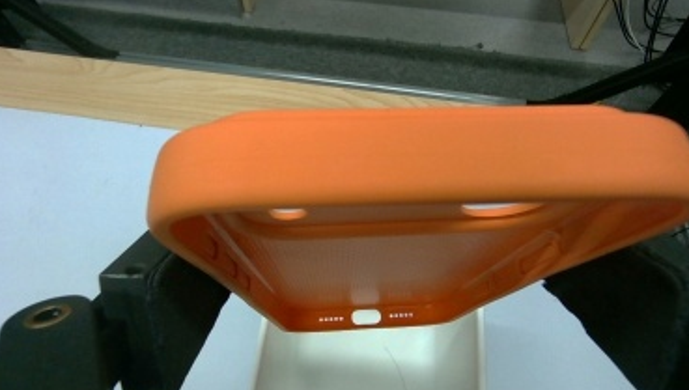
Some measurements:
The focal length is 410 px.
Tell me the distance from the viewpoint to the spot at (17, 56).
[1] 0.7 m [2] 0.4 m [3] 0.3 m
2
Work out how far the spot at (142, 217) is from the camera's viewpoint.
[1] 0.3 m [2] 0.7 m
1
Could you check which is nearer to the camera, the spot at (607, 8) or the spot at (211, 36)?
[1] the spot at (211, 36) [2] the spot at (607, 8)
2
Using depth, how far is the spot at (211, 36) from the spot at (17, 56)?
[1] 0.7 m [2] 1.1 m
2
Find the depth of the spot at (126, 219).
[1] 0.3 m [2] 0.2 m
1
